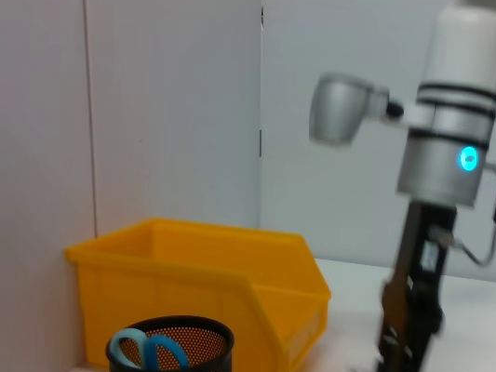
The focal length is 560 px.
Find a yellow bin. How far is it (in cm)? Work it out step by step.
Location: (275, 298)
Opposite edges: (80, 294), (326, 321)
Size in pixels = sqrt((326 - 80)^2 + (321 - 294)^2) = 247 px
Actual size: about 23.8 cm
Distance from the camera = focal length * actual size / size in pixels = 560 * 23.8 / 247 = 54.0 cm
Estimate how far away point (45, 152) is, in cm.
49.0
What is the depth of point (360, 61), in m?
0.849
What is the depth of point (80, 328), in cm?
55.3
